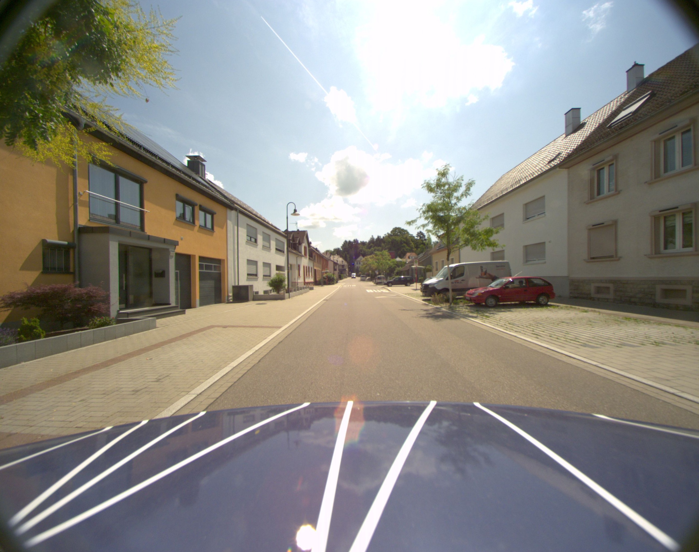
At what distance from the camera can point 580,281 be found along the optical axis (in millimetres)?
12573

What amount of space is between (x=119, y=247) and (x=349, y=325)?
8604mm

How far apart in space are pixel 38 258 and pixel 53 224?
1.08 meters

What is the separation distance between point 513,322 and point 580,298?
722cm

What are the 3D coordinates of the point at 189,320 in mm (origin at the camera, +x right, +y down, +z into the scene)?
(-6269, 1616, 9524)

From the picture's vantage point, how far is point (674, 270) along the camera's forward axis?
29.2 feet

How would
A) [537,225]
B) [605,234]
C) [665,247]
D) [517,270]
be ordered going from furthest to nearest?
[517,270]
[537,225]
[605,234]
[665,247]

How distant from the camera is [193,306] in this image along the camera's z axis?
13.3 meters

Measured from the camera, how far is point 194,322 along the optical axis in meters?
9.08

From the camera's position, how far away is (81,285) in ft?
25.2

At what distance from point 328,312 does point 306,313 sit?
1044mm

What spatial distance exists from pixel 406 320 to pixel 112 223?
462 inches

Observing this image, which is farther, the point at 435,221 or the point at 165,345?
the point at 435,221

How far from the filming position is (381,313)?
11111 millimetres

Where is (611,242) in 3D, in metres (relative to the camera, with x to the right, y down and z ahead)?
(11.75, -1.64, 11.06)

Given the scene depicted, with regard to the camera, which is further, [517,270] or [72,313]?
[517,270]

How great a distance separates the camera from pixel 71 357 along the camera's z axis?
5.14 meters

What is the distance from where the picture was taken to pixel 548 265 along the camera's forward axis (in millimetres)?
14718

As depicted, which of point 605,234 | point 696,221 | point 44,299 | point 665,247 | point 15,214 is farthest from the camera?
point 605,234

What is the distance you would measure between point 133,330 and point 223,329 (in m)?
2.21

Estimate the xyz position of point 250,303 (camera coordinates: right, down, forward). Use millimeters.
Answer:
(-6755, 1638, 16556)

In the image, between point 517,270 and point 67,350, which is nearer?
point 67,350

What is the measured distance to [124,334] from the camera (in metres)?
6.35
